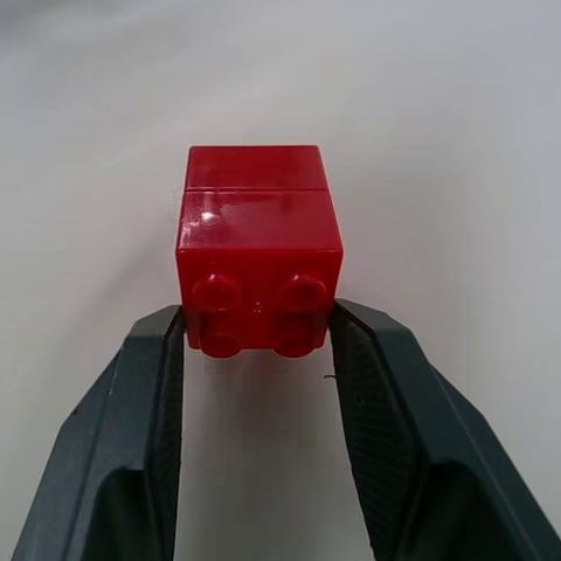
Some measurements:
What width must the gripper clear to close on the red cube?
3.2 centimeters
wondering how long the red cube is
4.9 centimeters
